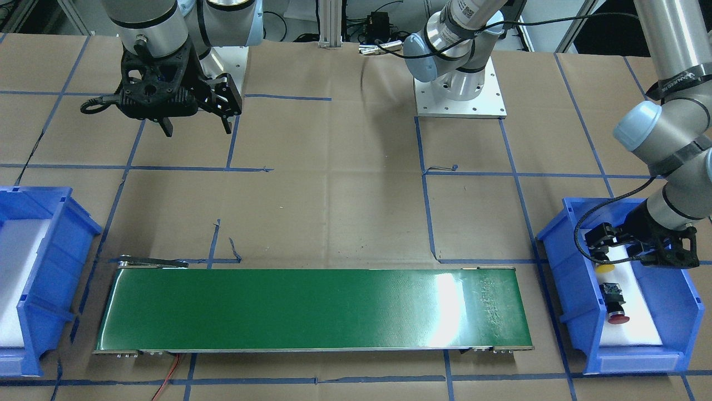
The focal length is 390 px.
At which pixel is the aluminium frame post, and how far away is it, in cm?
(331, 11), 109.0 cm
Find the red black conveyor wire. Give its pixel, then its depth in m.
(177, 357), 0.733 m
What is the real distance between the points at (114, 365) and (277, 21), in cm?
209.5
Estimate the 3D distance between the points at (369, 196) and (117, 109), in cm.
58.9
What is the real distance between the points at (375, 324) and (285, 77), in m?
0.763
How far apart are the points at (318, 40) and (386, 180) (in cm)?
51.0
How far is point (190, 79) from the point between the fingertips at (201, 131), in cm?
13.7
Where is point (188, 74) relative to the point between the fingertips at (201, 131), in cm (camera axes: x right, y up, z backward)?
3.7, 4.8, 13.2
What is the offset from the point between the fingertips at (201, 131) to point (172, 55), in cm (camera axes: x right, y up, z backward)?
3.2, 6.0, 16.3
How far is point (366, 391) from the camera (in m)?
0.726
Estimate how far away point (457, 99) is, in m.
1.096
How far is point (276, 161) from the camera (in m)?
0.981
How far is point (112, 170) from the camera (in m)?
0.945
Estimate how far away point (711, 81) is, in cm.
61.8
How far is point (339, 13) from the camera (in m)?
1.097
